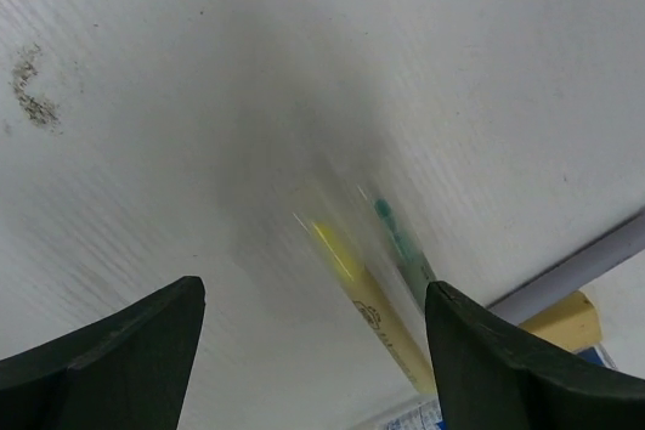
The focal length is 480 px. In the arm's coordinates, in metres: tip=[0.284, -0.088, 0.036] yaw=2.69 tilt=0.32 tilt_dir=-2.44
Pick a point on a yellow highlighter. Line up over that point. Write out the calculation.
Yellow highlighter: pixel (362, 289)
Where the gripper would land: (304, 244)
Offset right in the image ≈ 0.019 m
Offset up in the image ≈ -0.017 m
Image right, in the arm's axes = (cos(yaw), sin(yaw)) = (cos(2.69), sin(2.69)) = (-0.900, 0.436)
Image up, in the arm's axes = (-sin(yaw), cos(yaw)) = (-0.436, -0.900)
Move = offset right × image right + offset up × image up = 0.019 × (-0.900, 0.436) + (-0.017) × (-0.436, -0.900) = (-0.010, 0.024) m
New position = tip + move = (0.284, -0.088) + (-0.010, 0.024) = (0.274, -0.064) m
Length of the move = √((-0.010)² + 0.024²) = 0.026 m
Lined up already (within 0.02 m)? 0.026 ≥ 0.02, so no
